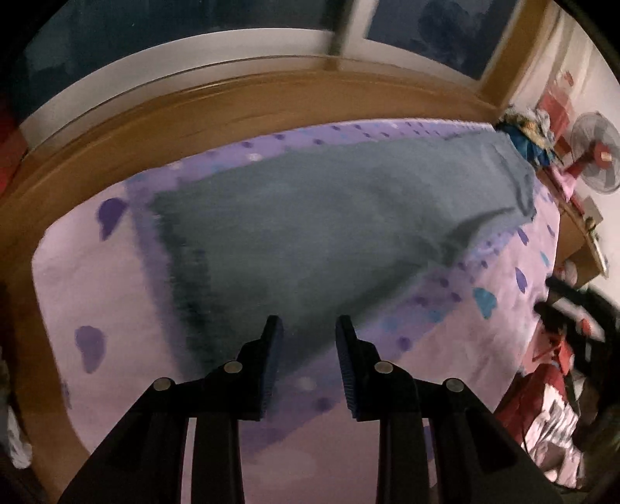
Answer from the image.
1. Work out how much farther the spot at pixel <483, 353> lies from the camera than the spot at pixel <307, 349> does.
2.6 cm
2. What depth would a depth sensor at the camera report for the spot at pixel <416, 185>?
28.4 cm
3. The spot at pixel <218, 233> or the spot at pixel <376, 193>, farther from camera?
the spot at pixel <376, 193>
